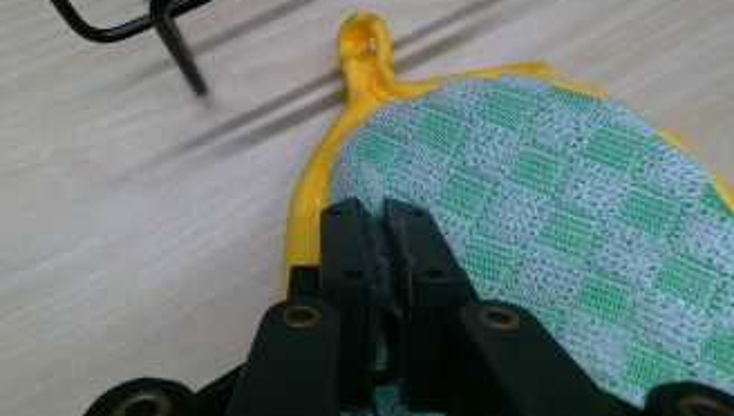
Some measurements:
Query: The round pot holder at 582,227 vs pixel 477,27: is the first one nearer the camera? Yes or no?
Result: Yes
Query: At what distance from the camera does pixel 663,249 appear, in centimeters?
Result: 10.7 centimeters
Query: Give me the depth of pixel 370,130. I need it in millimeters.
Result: 102 millimeters
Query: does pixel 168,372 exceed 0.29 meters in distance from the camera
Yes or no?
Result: No
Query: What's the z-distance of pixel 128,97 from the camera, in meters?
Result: 0.145 meters
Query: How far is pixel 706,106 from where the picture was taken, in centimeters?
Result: 15.4 centimeters
